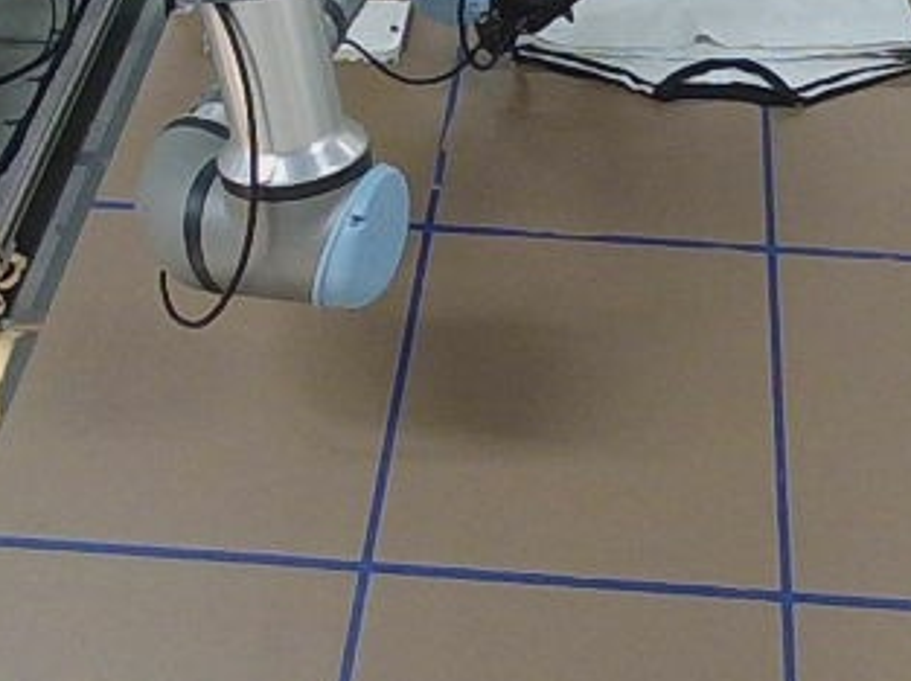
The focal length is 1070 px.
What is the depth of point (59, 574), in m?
1.018
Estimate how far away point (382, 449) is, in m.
1.092
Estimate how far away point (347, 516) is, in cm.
105.2
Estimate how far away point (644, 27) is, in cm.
144.0
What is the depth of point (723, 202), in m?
1.277
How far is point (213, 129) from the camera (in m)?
0.912
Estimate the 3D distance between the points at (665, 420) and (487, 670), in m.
0.304
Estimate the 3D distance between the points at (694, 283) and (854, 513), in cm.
30.6
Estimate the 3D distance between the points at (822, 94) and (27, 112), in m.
1.773
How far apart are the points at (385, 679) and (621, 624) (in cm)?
21.8
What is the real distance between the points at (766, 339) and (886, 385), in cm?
13.3
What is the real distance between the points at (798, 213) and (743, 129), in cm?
14.6
